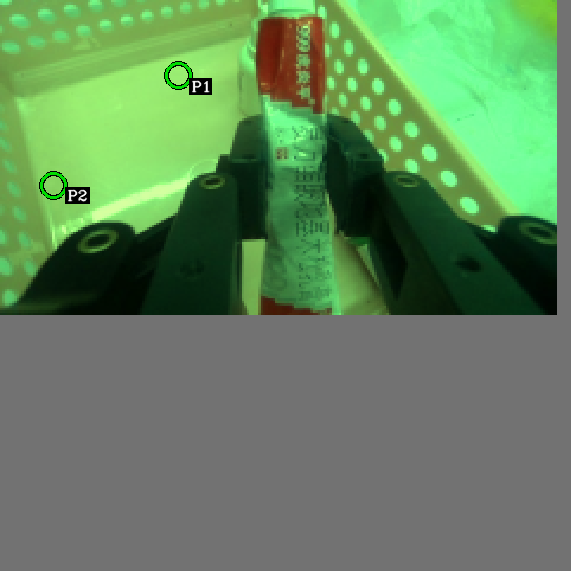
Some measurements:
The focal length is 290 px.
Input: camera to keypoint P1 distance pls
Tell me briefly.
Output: The z-distance from the camera to keypoint P1 is 8.9 in.
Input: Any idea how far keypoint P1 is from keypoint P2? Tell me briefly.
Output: Taking depth into account, keypoint P1 and keypoint P2 are 4.5 in apart.
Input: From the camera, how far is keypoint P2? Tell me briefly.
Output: The depth of keypoint P2 is 7.0 in.
